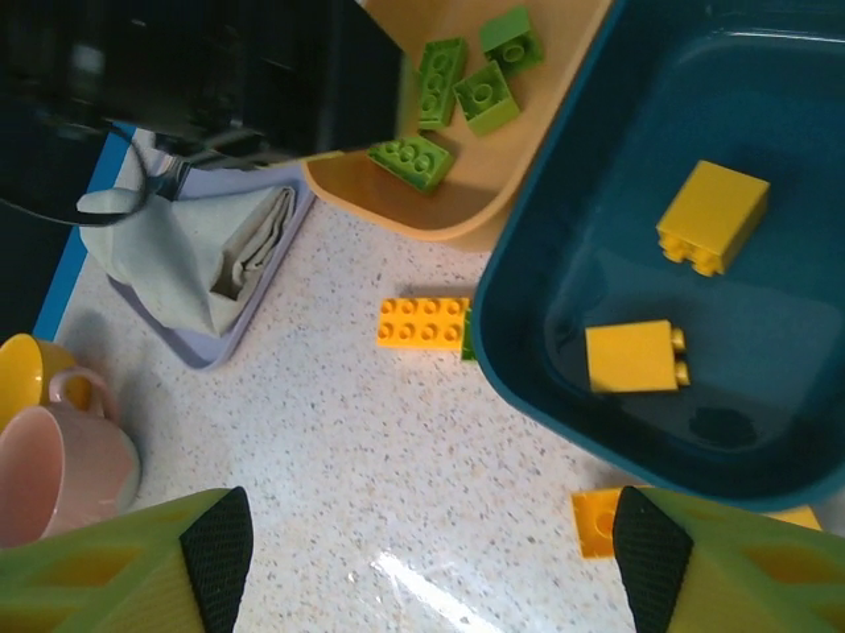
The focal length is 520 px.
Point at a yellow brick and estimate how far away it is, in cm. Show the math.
Position in the image: (412, 323)
Endpoints: (421, 348), (424, 298)
Span in pixels = √((424 - 421)² + (348 - 298)²) = 50 px
Actual span ≈ 3.1 cm
Distance = focal length × actual span / span in pixels = 520 × 3.1 / 50 = 32.2 cm
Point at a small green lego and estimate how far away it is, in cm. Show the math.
Position in the image: (489, 104)
Endpoints: (474, 75), (500, 127)
Span in pixels = √((500 - 474)² + (127 - 75)²) = 58 px
Actual span ≈ 3.7 cm
Distance = focal length × actual span / span in pixels = 520 × 3.7 / 58 = 33.2 cm
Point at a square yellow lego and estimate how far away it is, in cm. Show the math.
Position in the image: (714, 214)
Endpoints: (677, 194), (746, 239)
Span in pixels = √((746 - 677)² + (239 - 194)²) = 82 px
Actual span ≈ 3.9 cm
Distance = focal length × actual span / span in pixels = 520 × 3.9 / 82 = 24.7 cm
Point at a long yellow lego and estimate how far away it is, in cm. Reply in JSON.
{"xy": [594, 508], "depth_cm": 25.2}
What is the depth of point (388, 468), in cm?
33.5
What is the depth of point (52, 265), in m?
0.620
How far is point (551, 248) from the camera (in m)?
0.283
